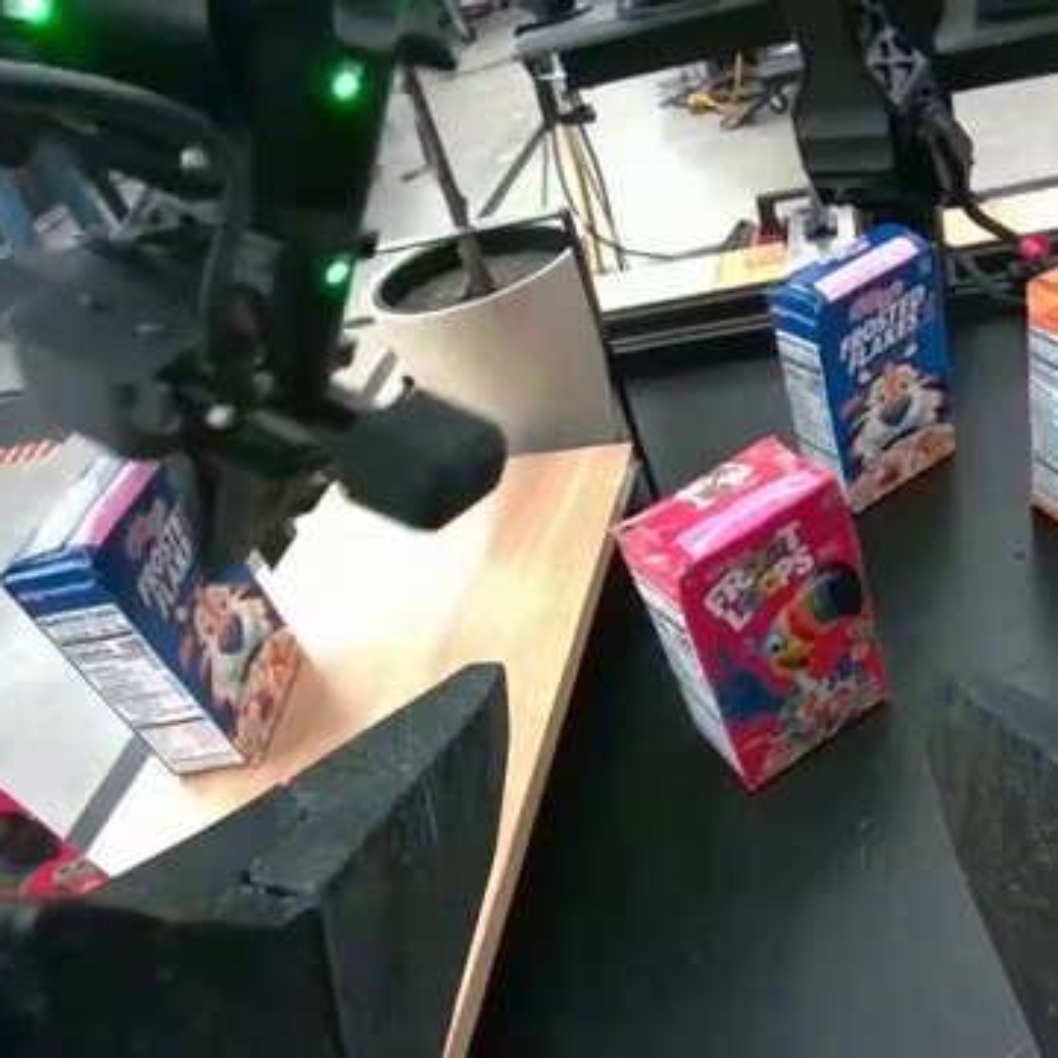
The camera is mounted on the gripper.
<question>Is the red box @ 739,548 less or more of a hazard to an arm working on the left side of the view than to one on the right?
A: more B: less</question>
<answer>B</answer>
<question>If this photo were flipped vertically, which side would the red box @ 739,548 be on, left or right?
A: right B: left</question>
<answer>A</answer>
